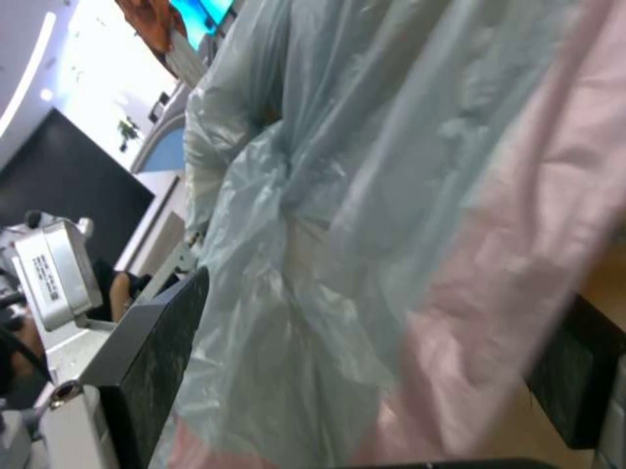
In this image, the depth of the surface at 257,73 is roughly 158 mm.
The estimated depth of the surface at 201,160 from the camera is 183 mm.
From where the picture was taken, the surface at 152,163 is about 4757 mm away.
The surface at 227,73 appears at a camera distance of 165 mm.
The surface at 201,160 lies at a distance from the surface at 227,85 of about 37 mm.
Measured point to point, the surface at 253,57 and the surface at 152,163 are 5244 mm apart.
